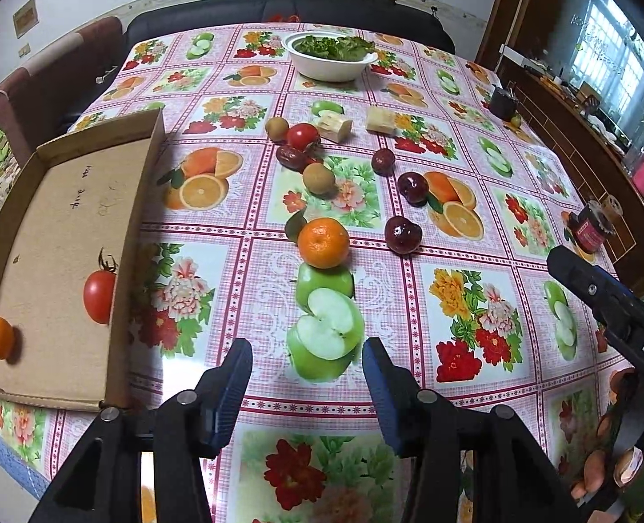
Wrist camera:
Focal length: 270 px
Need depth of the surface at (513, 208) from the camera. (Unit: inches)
Approx. 10.5 inches.
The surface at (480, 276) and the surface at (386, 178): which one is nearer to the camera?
The surface at (480, 276).
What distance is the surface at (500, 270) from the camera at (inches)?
Approx. 8.4 inches.
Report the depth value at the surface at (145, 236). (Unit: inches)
Approx. 7.4 inches.
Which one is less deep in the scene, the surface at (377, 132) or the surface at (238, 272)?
The surface at (238, 272).
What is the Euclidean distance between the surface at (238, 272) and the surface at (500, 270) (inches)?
Approx. 8.9 inches.
